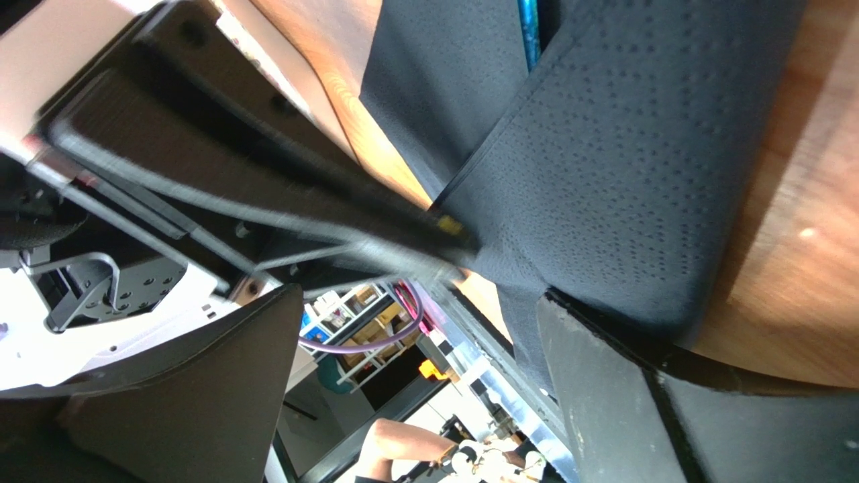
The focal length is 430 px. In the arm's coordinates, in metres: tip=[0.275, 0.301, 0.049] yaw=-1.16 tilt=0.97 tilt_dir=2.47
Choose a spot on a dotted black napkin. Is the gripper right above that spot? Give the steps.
Dotted black napkin: at (605, 151)
Where the gripper would land: (442, 274)
Error right in the image ≈ 0.013 m
Error up in the image ≈ 0.077 m
Image right, in the arm's axes = (cos(yaw), sin(yaw)) = (cos(-1.16), sin(-1.16)) = (0.399, -0.917)
Image up, in the arm's axes = (-sin(yaw), cos(yaw)) = (0.917, 0.399)
Move = error right × image right + error up × image up = 0.013 × (0.399, -0.917) + 0.077 × (0.917, 0.399) = (0.076, 0.019) m
New position = tip + move = (0.275, 0.301) + (0.076, 0.019) = (0.351, 0.320) m
Distance to move = √(0.076² + 0.019²) = 0.078 m
Lined up (within 0.02 m)? 0.078 ≥ 0.02, so no
